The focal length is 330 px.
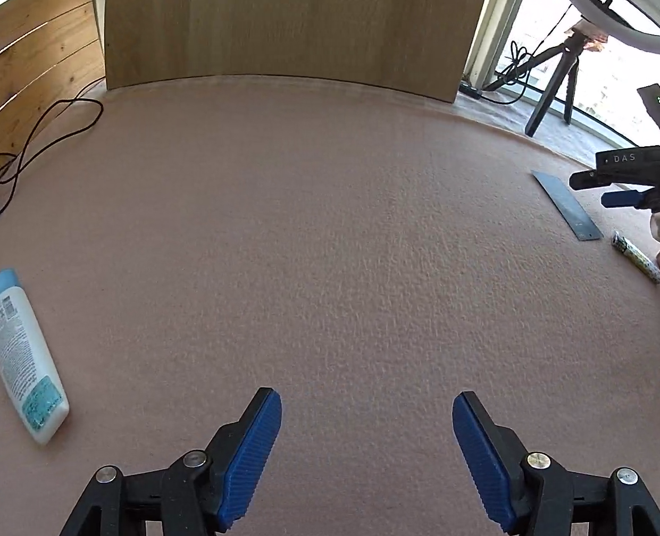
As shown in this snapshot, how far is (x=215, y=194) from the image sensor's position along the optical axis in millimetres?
266

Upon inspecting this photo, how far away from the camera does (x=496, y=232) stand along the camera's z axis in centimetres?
26.4

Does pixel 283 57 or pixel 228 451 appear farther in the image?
pixel 283 57

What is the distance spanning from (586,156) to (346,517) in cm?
62.0

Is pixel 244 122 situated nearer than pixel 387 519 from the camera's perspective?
No

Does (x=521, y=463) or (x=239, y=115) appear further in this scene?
(x=239, y=115)

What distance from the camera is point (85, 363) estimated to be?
6.79 inches

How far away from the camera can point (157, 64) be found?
41.7 cm

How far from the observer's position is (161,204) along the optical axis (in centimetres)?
25.7

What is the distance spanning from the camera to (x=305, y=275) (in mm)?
222

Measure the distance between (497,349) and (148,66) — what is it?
24.56 inches

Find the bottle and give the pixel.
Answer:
(25, 356)

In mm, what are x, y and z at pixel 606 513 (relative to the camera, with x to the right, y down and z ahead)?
(67, 59, 42)

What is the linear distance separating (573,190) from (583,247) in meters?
0.113

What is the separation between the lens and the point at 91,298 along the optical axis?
201 millimetres

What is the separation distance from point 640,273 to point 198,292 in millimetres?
459

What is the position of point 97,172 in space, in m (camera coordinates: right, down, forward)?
(-0.260, -0.114, 0.289)

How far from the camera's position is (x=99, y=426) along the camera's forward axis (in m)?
0.150
